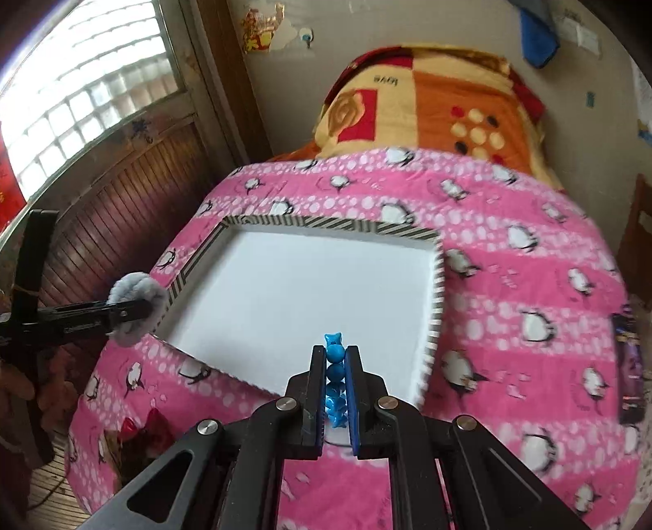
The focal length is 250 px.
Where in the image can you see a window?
(80, 96)

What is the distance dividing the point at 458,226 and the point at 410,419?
1.049 feet

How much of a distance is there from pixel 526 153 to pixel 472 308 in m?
0.386

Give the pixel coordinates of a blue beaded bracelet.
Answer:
[335,369]

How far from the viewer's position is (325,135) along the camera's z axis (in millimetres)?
528

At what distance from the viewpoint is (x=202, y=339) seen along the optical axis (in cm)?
27.6

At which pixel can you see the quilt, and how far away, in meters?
(512,286), 0.246 meters

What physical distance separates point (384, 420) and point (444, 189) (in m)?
0.377

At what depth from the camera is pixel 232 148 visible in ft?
2.317

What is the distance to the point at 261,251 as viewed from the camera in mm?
363

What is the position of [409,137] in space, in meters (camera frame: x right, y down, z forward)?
(0.157, -0.248, 0.424)

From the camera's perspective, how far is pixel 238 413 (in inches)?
8.20

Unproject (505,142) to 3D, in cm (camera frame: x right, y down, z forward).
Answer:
(35.0, -25.3, 36.5)

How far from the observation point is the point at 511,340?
0.206 meters

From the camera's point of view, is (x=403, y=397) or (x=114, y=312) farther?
(x=403, y=397)

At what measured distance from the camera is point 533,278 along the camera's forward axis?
24.2cm

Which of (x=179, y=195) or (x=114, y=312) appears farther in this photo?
(x=179, y=195)

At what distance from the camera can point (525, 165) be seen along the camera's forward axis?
35.3 cm

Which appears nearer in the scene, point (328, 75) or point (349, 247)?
point (349, 247)

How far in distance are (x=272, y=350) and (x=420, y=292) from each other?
17.3 cm
